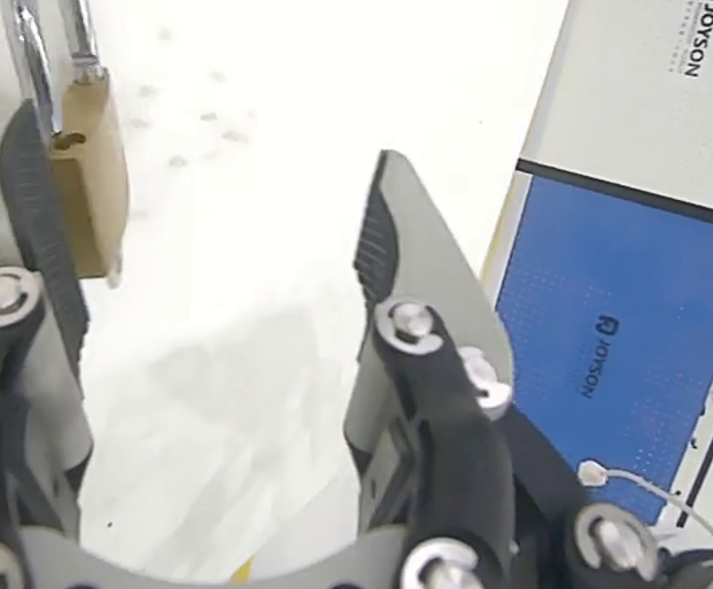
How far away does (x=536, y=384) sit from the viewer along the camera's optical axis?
3.331 metres

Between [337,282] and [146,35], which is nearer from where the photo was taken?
[146,35]

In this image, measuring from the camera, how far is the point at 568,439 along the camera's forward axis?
10.845ft

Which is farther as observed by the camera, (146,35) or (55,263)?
(146,35)

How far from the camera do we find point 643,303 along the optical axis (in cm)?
306.8

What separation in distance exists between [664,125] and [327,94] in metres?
2.927

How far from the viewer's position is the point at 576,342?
3215 millimetres

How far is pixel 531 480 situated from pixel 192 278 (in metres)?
0.172

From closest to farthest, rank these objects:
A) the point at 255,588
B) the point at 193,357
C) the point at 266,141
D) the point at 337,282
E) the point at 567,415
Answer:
the point at 255,588, the point at 266,141, the point at 193,357, the point at 337,282, the point at 567,415

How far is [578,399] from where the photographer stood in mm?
3255

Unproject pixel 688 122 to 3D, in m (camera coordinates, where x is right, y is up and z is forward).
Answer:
(1.350, 0.703, 2.781)

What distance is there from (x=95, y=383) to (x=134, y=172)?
7.8 centimetres

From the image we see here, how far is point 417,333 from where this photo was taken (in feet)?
0.301

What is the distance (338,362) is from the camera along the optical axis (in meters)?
0.419

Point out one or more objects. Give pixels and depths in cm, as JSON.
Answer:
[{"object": "lock", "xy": [86, 196], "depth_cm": 12.1}]

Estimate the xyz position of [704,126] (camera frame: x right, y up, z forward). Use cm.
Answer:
(139.7, 67.8, 275.6)

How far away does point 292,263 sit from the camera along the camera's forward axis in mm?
305

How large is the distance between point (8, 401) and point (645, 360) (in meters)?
3.291
